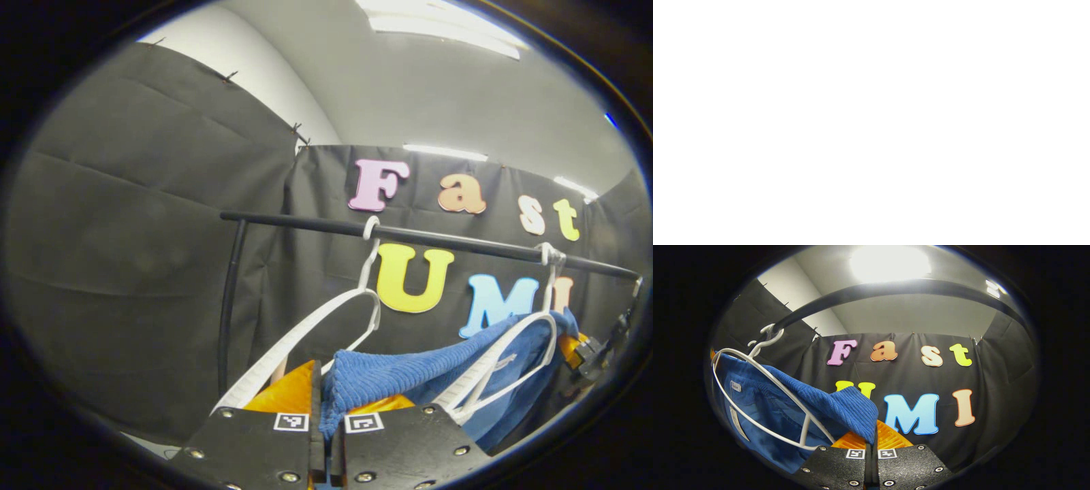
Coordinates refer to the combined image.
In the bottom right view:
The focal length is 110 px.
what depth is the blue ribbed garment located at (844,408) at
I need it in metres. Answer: Estimated at 0.107 m.
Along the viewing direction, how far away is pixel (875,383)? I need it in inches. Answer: 31.2 in.
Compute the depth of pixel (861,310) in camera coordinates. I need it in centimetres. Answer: I'd estimate 214.9 cm.
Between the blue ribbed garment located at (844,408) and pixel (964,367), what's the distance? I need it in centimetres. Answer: My estimate is 94.0 cm.
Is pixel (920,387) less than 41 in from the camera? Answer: Yes.
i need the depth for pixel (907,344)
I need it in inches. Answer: Approximately 36.2 in.
